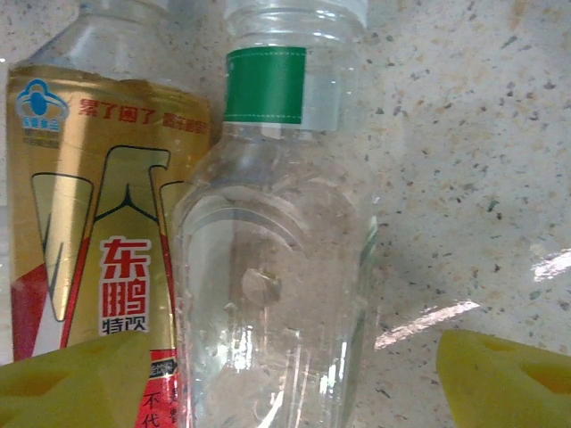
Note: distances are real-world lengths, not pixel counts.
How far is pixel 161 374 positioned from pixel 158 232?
2.05 inches

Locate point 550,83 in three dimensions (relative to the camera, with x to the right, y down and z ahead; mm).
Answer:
(80, -41, 104)

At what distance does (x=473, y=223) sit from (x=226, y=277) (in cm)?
8.6

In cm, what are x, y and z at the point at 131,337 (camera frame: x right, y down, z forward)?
(-3.8, 2.9, 8.4)

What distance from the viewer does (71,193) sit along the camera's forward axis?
0.334 feet

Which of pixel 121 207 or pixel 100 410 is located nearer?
pixel 100 410

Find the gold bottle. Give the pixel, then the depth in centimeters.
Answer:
(98, 206), 10.4 centimeters

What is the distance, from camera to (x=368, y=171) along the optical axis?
0.131m

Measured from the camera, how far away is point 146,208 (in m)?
0.110

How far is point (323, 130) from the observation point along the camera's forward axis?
9.8 cm

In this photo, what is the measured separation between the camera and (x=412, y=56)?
0.384 feet

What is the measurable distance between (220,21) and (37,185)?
9.2cm

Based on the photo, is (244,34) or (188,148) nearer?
(244,34)

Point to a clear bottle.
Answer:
[277, 267]

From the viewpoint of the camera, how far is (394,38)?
11.8cm

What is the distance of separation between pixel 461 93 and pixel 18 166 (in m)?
0.141

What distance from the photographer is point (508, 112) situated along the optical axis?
0.110m

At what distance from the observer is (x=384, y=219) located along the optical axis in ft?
0.434
